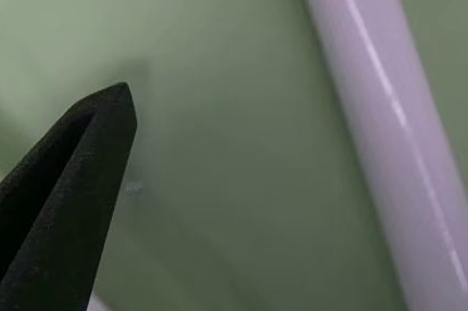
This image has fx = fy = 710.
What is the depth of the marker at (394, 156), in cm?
12.0
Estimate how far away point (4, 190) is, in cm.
9.1
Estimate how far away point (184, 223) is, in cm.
13.1
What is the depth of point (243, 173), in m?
0.132
